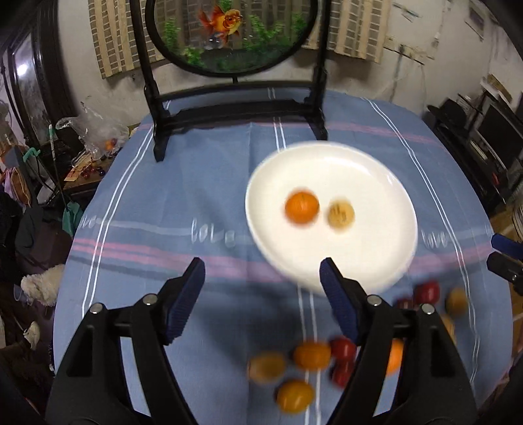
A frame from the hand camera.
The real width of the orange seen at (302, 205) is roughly 4.3 cm.
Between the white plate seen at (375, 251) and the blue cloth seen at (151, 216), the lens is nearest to the white plate.
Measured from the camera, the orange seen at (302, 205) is 24.3 cm away.
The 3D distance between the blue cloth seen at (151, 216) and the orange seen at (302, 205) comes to 22.1 cm.
